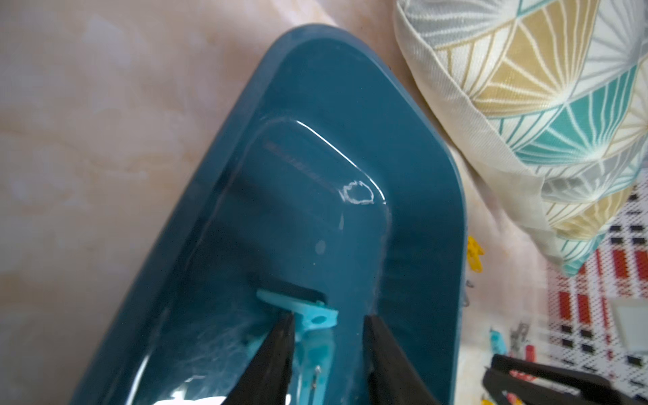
Input: gripper to the storage box at 452,196 move?? left right up down fwd back
(in mm) Format: JSON Count right and up and forward as positive.
Output: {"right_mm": 91, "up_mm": 16, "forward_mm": 86}
